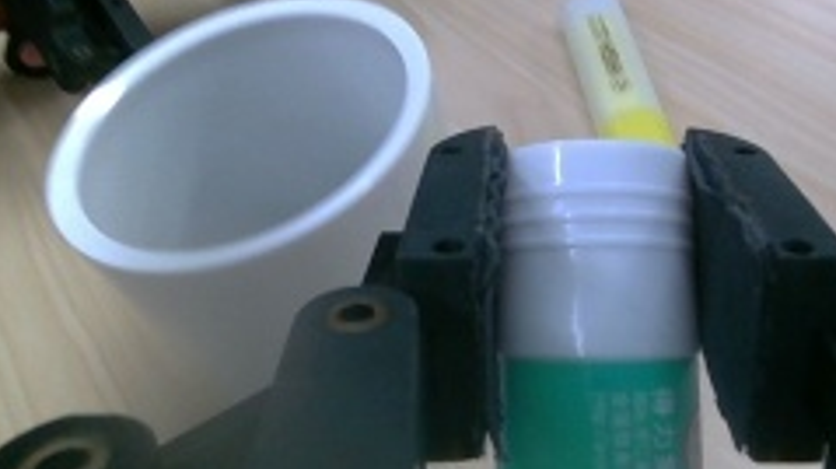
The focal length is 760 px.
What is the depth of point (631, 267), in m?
0.089
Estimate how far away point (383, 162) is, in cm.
14.9
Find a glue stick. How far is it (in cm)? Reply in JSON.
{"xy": [603, 449], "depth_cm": 8.5}
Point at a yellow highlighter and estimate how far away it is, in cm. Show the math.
Pixel: (617, 89)
Edge pixels: (583, 86), (641, 62)
Size in pixels = √((641 - 583)² + (86 - 62)²) = 63 px
Physical size ≈ 2.3 cm
Depth = focal length × physical size / size in pixels = 760 × 2.3 / 63 = 27.7 cm
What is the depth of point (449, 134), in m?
0.293
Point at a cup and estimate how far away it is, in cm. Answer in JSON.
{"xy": [236, 162], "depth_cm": 21.1}
